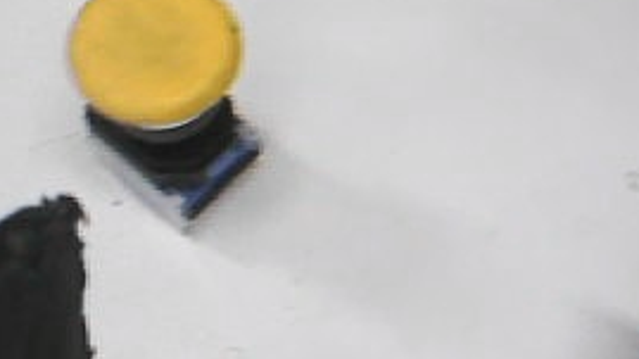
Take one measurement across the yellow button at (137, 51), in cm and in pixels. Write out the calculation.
Physical size ≈ 3.7 cm
Edge pixels: (70, 51), (241, 51)
Size in the image = 241 - 70 = 171 px
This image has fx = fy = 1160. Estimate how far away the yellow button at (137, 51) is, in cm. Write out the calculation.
Distance from the camera = focal length · physical size / size in the image = 1160 · 3.7 / 171 = 25.1 cm
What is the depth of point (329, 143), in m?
0.336
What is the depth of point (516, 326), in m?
0.316
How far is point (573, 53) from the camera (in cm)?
36.2
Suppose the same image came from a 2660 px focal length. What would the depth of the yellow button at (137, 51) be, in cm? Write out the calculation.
Distance from the camera = focal length · physical size / size in the image = 2660 · 3.7 / 171 = 57.6 cm
